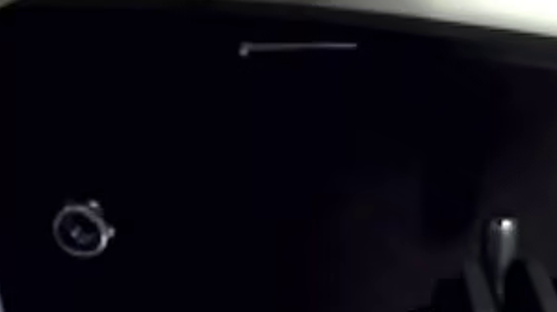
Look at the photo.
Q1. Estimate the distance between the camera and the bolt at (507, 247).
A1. 176 millimetres

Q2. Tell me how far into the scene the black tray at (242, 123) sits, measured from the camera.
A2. 200 millimetres

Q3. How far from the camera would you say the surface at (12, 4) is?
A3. 186 millimetres

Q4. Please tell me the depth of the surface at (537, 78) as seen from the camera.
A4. 187 millimetres

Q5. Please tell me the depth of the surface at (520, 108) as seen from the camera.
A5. 191 millimetres

